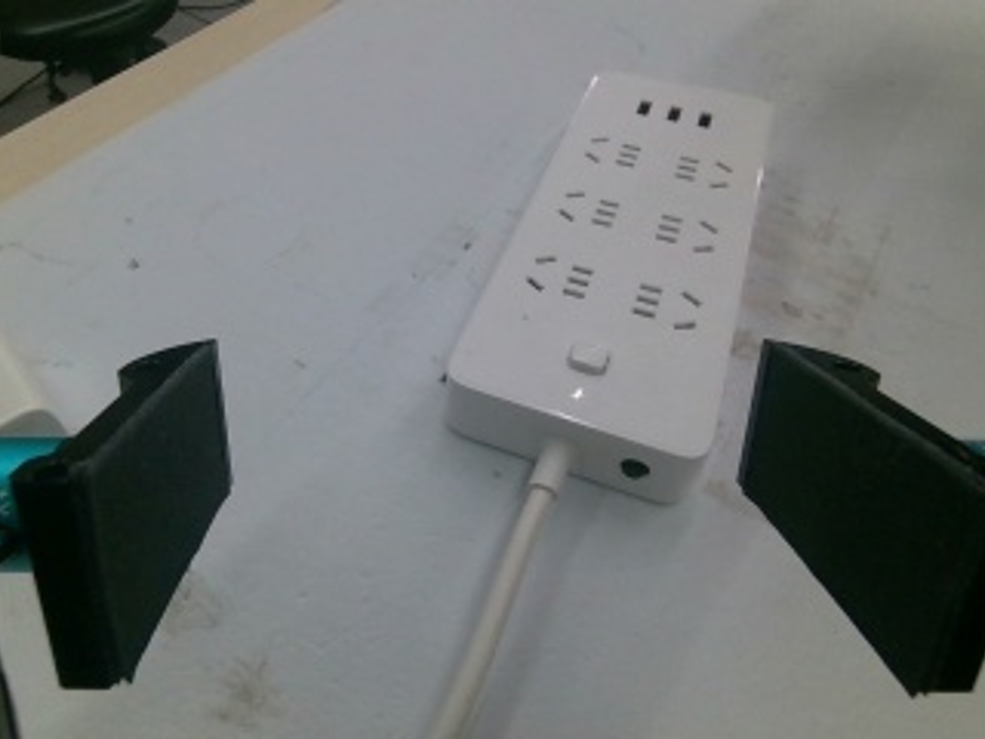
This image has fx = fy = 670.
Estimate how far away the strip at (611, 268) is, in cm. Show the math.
Physical size: about 8.4 cm
Edges: (515, 235), (736, 312)
Size in the image = sqrt((736 - 515)^2 + (312 - 235)^2) = 234 px
Distance from the camera = focal length * physical size / size in the image = 670 * 8.4 / 234 = 24.1 cm
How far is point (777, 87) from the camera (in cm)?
37.7
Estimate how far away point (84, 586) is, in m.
0.07
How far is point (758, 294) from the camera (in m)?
0.28
